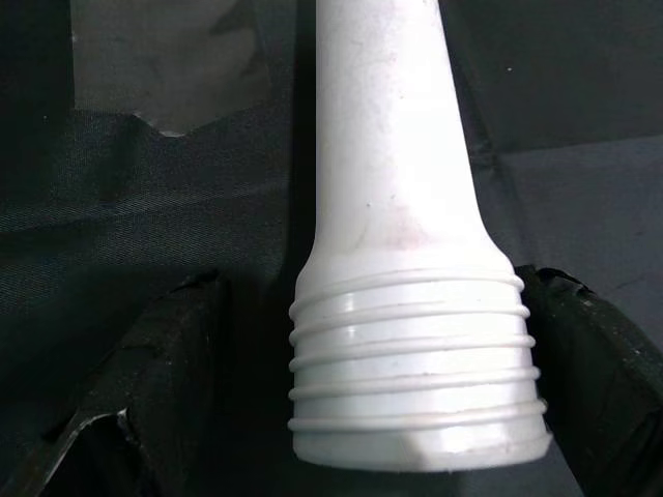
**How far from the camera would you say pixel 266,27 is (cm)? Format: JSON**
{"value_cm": 13.1}

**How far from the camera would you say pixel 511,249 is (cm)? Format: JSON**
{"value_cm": 12.3}

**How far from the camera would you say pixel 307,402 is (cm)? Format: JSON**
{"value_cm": 7.2}

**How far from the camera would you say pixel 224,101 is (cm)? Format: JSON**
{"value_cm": 12.0}

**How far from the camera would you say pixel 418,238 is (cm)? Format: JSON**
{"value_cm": 7.6}

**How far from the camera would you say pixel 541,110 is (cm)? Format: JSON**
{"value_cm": 13.8}

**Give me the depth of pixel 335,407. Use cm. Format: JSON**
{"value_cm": 6.9}

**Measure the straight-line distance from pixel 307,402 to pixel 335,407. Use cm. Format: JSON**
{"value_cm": 0.6}

